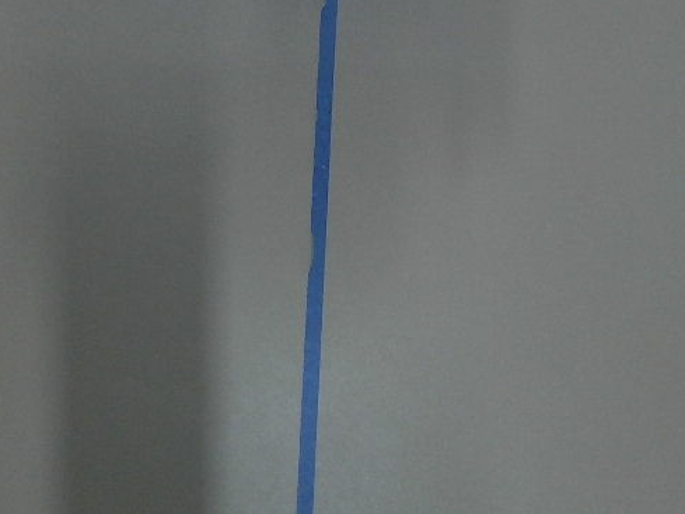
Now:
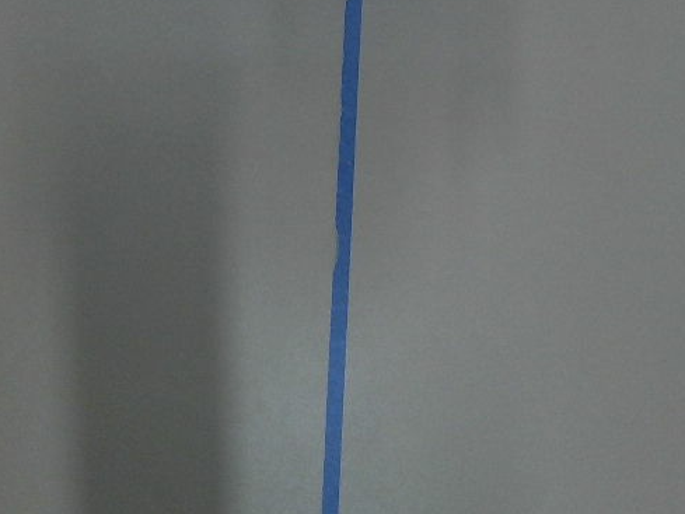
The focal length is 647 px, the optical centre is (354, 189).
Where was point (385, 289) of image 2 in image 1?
[360, 291]
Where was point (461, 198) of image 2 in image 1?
[434, 202]
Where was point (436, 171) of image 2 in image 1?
[410, 175]
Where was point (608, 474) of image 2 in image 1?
[580, 474]
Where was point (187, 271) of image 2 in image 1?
[164, 273]
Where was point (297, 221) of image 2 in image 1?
[273, 225]
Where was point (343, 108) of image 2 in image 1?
[319, 113]
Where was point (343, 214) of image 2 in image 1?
[319, 218]
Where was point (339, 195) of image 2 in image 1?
[315, 199]
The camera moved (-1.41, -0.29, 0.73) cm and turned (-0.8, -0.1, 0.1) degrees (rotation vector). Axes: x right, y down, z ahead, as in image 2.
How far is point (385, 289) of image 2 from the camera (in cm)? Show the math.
Same point in image 1: (360, 291)
Lens distortion: small
Corrected for the turn = (360, 291) rotated by (0.8, 0.1, -0.1) degrees = (361, 282)
Shift in x = 361 - 385 = -24 px
Pixels from centre = 361 - 354 = 7 px
Depth = (focal length * move right - pixels from centre * move ahead) / shift = (647 * (-1.41) - 7 * 0.73) / (-24) = (-912.27 - 5.11) / (-24) = -917.38 / (-24) = 38.2 cm
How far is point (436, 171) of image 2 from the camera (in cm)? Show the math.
Same point in image 1: (410, 175)
Lens distortion: small
Corrected for the turn = (410, 175) rotated by (0.8, 0.1, -0.1) degrees = (411, 166)
Shift in x = 411 - 436 = -25 px
Pixels from centre = 411 - 354 = 57 px
Depth = (focal length * move right - pixels from centre * move ahead) / shift = (647 * (-1.41) - 57 * 0.73) / (-25) = (-912.27 - 41.61) / (-25) = -953.88 / (-25) = 38.2 cm
